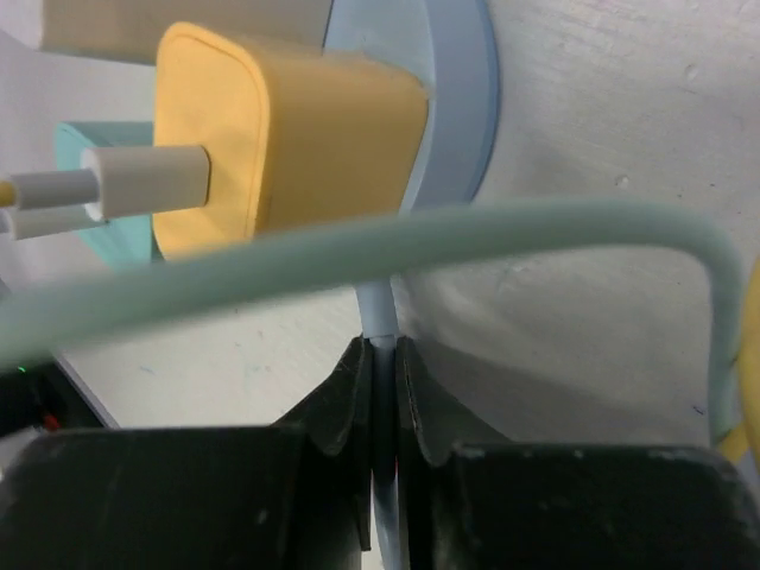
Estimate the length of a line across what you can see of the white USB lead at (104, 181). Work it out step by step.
Physical span ~ 1.4 cm
Edges: (103, 149), (106, 219)
Span in the image = sqrt((106 - 103)**2 + (219 - 149)**2) = 70 px
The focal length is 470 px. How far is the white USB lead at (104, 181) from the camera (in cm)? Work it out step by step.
Distance from the camera = focal length * physical span / span in the image = 470 * 1.4 / 70 = 9.4 cm
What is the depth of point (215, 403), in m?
0.24
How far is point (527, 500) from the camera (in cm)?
3.1
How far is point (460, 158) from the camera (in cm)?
12.0
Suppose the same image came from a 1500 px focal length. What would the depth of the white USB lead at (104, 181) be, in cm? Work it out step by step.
Distance from the camera = focal length * physical span / span in the image = 1500 * 1.4 / 70 = 30.0 cm
